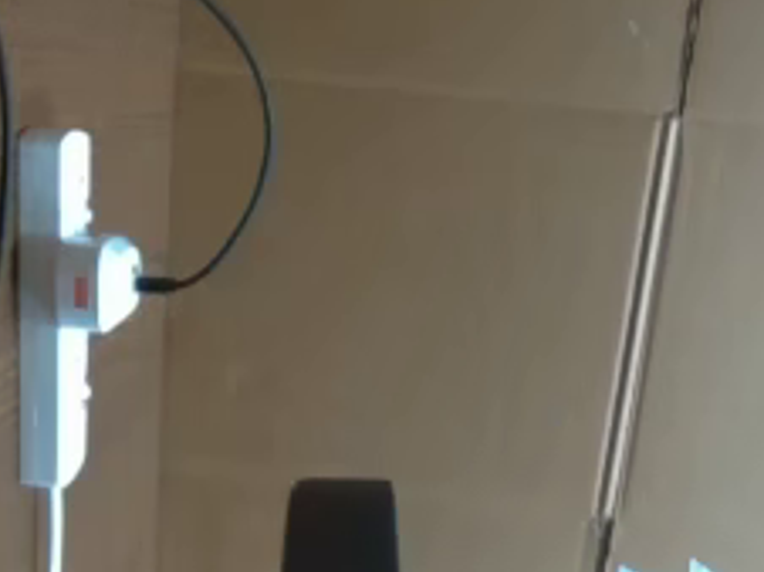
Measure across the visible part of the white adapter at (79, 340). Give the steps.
Actual span ≈ 19.9 cm
Edge pixels: (79, 133), (79, 468)
Span in pixels = 468 - 133 = 335 px
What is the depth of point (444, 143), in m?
0.96
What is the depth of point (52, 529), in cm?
68.8
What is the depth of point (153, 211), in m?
0.93
